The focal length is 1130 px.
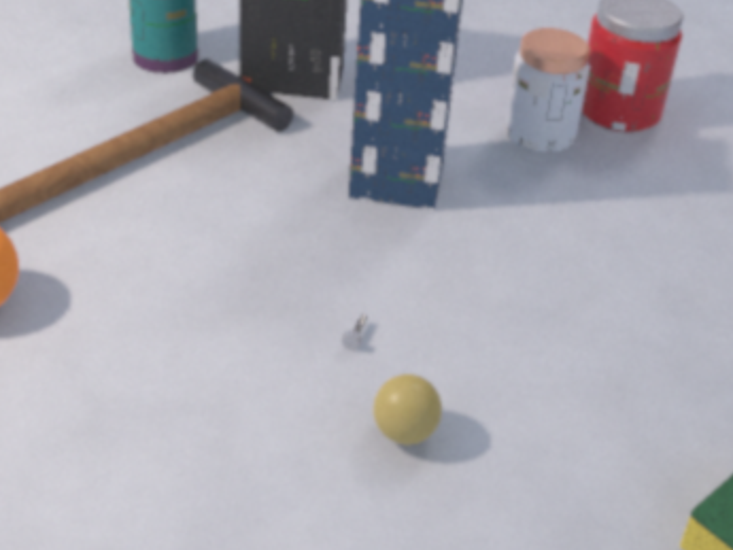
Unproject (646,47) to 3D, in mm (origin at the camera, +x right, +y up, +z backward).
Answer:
(252, 204, -997)

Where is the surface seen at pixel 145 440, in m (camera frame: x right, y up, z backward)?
(-0.142, -0.106, -0.749)

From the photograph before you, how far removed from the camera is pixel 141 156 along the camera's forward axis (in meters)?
0.98

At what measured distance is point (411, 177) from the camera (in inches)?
36.71

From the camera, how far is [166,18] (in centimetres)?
105.3

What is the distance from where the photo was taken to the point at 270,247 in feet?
2.96

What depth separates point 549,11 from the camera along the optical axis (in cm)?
124.3

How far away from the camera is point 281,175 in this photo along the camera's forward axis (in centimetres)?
97.7

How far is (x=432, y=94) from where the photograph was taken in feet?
2.88

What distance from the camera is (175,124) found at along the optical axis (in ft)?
3.24

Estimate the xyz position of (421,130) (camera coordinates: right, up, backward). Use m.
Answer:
(0.044, 0.116, -0.901)

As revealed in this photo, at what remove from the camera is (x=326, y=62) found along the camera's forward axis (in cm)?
104.7
